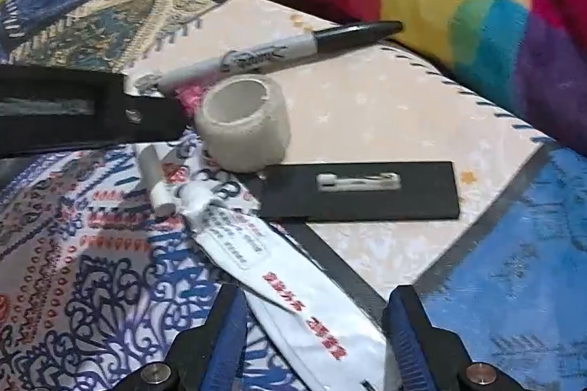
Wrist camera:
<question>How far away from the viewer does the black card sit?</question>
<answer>Somewhere near 0.145 meters.</answer>
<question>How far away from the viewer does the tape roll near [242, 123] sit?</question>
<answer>Somewhere near 0.148 meters.</answer>
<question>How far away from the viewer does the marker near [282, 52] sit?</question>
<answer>Somewhere near 0.194 meters.</answer>
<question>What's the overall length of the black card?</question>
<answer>I'd guess 0.076 meters.</answer>
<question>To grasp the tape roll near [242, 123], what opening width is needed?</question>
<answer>0.035 meters wide.</answer>
